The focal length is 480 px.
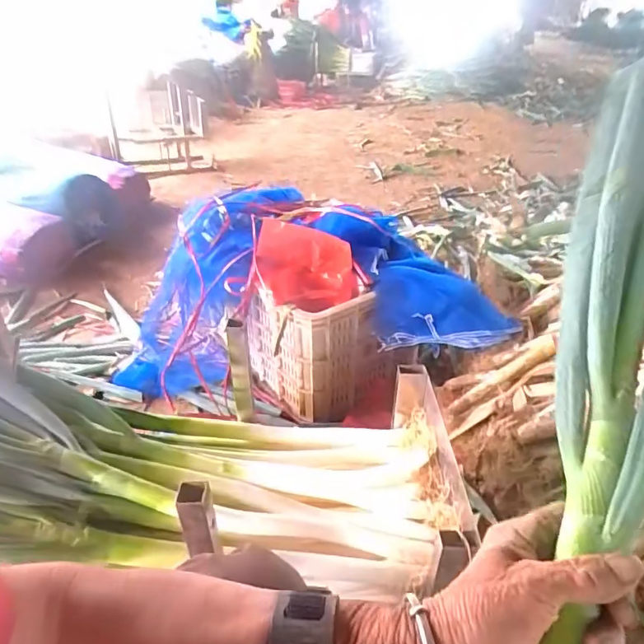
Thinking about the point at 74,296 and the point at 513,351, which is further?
the point at 74,296

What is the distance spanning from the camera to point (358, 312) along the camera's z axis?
998 millimetres

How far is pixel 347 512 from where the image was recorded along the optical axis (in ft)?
1.971

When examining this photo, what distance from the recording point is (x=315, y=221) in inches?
44.23

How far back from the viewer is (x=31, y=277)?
1.611 m

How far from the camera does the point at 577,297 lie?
0.347 meters

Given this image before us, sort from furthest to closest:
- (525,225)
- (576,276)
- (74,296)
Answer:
(525,225)
(74,296)
(576,276)

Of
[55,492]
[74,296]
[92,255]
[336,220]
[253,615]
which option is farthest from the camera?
[92,255]

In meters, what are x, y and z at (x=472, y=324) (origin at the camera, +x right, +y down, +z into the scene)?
(0.303, 0.006, 0.973)

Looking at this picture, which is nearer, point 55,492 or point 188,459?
point 55,492

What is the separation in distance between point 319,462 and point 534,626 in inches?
16.95

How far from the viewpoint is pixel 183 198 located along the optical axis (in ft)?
8.637

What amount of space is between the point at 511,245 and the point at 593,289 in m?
1.646

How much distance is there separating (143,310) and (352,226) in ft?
2.929

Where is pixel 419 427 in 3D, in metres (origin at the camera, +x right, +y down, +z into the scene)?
(0.144, 0.155, 0.713)

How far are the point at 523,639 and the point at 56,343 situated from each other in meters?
1.411

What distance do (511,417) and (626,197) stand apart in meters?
0.597

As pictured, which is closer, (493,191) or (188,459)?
(188,459)

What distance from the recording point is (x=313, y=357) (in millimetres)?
990

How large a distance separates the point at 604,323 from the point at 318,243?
746 millimetres

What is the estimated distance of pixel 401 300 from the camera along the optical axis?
3.282ft

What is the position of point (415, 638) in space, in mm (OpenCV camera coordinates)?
(50, 169, 257)

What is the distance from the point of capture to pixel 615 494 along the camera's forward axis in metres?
0.289
